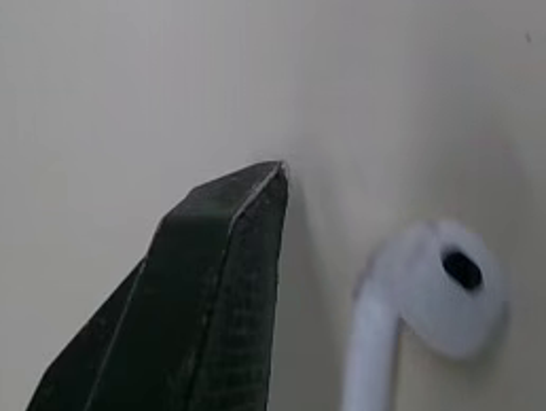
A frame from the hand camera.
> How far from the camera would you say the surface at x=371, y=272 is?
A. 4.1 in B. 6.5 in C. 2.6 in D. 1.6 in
A
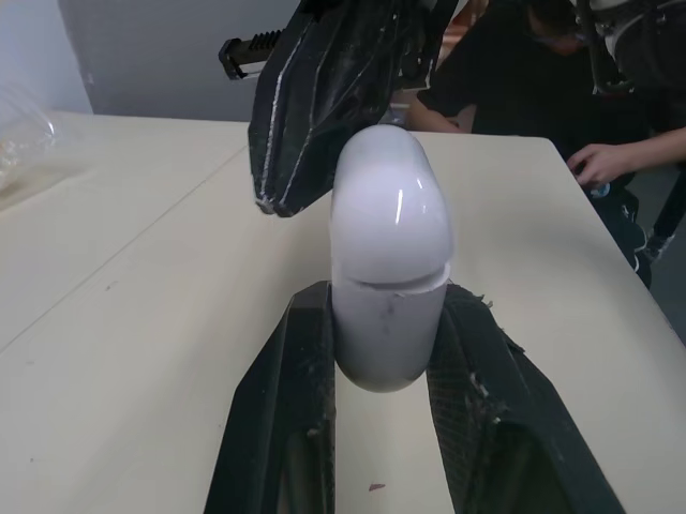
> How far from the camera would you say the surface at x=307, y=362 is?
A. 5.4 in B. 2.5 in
B
